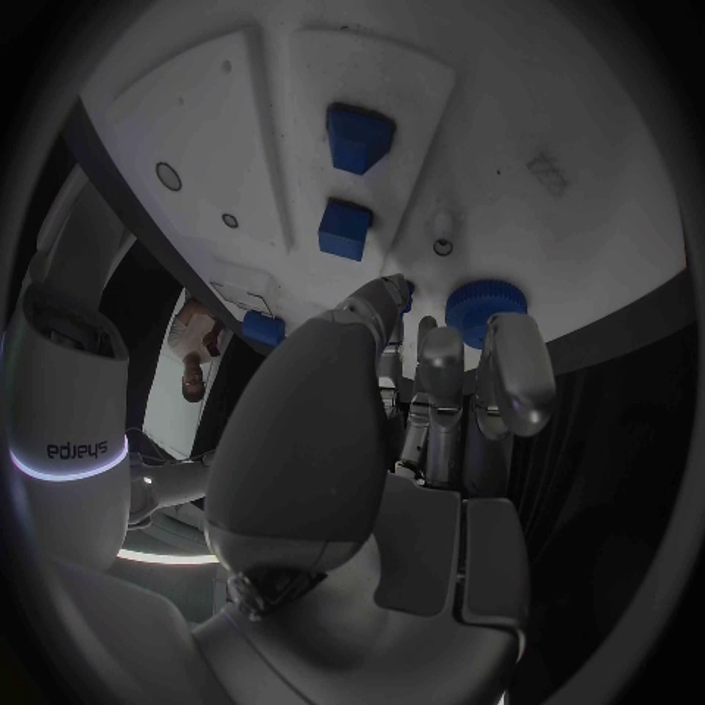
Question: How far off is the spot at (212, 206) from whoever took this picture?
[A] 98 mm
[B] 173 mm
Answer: [A] 98 mm

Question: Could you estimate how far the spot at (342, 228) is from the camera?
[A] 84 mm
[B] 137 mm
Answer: [A] 84 mm

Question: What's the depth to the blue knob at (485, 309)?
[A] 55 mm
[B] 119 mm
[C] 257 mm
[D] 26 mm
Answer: [B] 119 mm

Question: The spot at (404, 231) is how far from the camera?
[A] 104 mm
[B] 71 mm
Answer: [A] 104 mm

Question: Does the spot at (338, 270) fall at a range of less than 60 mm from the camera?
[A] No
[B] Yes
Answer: [A] No

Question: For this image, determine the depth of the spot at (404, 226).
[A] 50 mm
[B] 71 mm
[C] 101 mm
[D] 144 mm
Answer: [C] 101 mm

